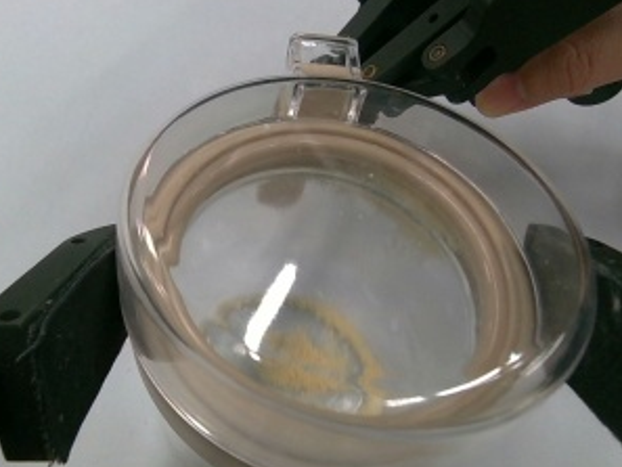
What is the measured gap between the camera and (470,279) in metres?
0.099

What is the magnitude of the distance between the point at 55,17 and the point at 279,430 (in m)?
0.285

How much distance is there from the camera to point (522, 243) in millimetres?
101

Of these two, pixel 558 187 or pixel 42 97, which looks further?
pixel 558 187

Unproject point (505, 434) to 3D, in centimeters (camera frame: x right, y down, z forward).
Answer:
(7.2, 7.5, 17.4)

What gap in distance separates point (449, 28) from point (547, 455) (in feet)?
0.504

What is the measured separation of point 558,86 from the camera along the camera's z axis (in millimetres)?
148

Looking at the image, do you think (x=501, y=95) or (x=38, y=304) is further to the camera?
(x=501, y=95)

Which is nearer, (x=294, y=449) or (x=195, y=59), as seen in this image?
(x=294, y=449)

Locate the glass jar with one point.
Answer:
(359, 304)

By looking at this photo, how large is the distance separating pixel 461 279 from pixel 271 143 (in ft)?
0.168

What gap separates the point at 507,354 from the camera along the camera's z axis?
8.9 cm

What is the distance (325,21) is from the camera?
30.4 cm

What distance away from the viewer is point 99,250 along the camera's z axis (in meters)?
0.083

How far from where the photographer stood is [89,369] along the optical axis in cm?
7.7

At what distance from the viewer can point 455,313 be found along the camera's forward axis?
0.096 metres

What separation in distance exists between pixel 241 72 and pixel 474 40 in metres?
0.164

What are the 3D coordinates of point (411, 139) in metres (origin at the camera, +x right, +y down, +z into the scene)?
(0.025, -0.024, 0.118)
